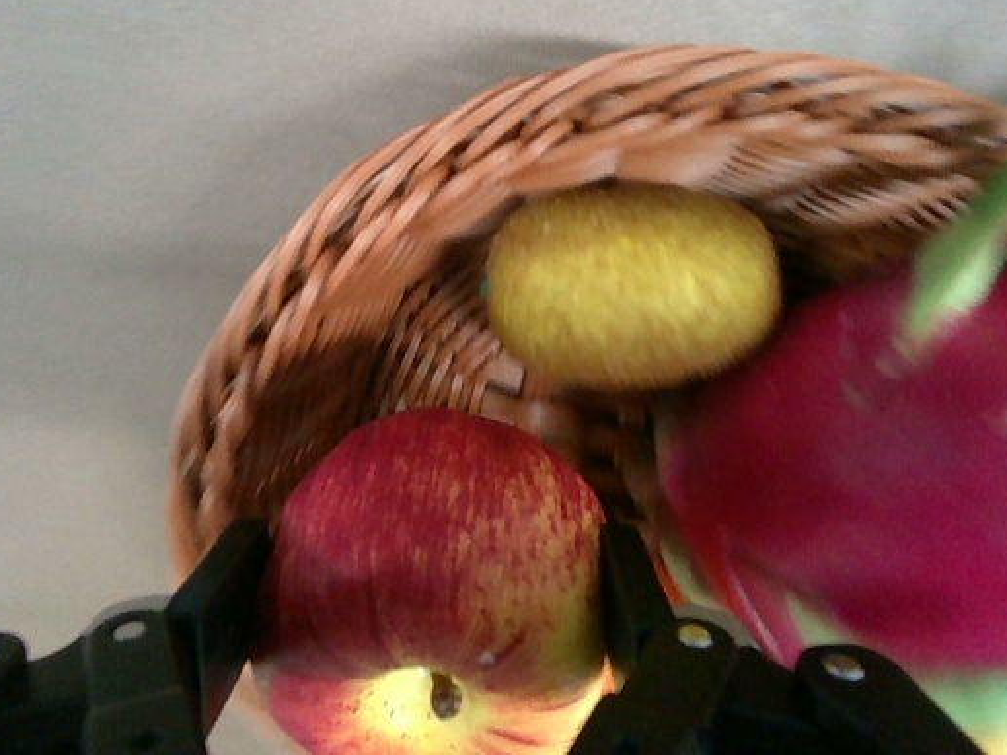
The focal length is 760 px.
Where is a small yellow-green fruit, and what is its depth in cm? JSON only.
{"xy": [632, 287], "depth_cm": 15.5}
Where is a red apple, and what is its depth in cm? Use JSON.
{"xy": [439, 561], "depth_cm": 13.1}
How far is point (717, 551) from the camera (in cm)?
16.7
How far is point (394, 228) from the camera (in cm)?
15.1
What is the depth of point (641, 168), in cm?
16.0
